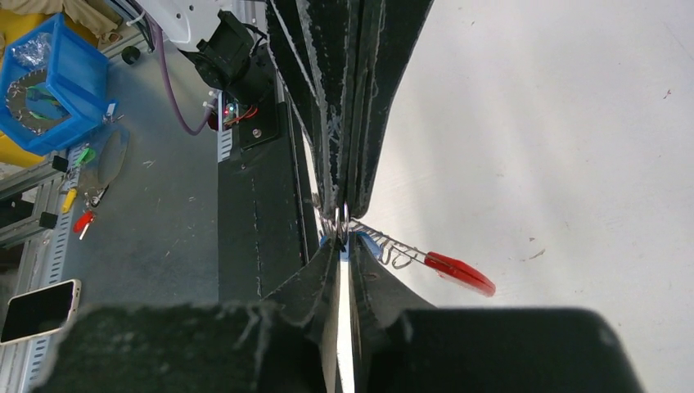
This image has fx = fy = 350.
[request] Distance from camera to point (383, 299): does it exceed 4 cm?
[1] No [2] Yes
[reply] 2
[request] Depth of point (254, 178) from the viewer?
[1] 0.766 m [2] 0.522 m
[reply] 2
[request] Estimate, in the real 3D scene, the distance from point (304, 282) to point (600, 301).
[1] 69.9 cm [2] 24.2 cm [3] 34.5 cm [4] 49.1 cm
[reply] 3
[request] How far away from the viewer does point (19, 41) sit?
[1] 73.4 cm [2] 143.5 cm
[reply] 1
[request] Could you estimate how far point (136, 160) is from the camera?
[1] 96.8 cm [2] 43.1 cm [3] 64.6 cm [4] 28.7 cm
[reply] 3
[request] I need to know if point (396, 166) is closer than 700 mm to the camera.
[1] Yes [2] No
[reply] 1
